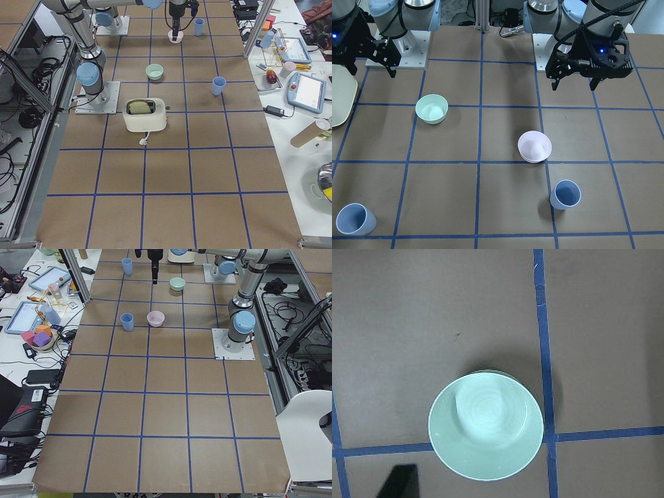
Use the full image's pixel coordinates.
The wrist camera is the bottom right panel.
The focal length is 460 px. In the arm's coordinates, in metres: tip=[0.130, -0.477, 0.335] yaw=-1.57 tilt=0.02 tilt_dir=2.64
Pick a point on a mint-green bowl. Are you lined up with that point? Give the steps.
Mint-green bowl: at (485, 425)
Spot straight below the gripper: (537, 325)
Gap right in the picture ~ -0.060 m
Gap up in the picture ~ -0.113 m
Picture right, in the arm's axes = (cos(yaw), sin(yaw)) = (cos(-1.57), sin(-1.57)) = (0.001, -1.000)
Picture up, in the arm's axes = (-sin(yaw), cos(yaw)) = (1.000, 0.001)
Move = gap right * picture right + gap up * picture up = -0.060 * (0.001, -1.000) + (-0.113) * (1.000, 0.001) = (-0.113, 0.060) m
Target = tip + move = (0.130, -0.477) + (-0.113, 0.060) = (0.017, -0.417) m
Length of the move = sqrt((-0.113)**2 + 0.060**2) = 0.128 m
Lined up (within 0.02 m)? 0.128 >= 0.02, so no
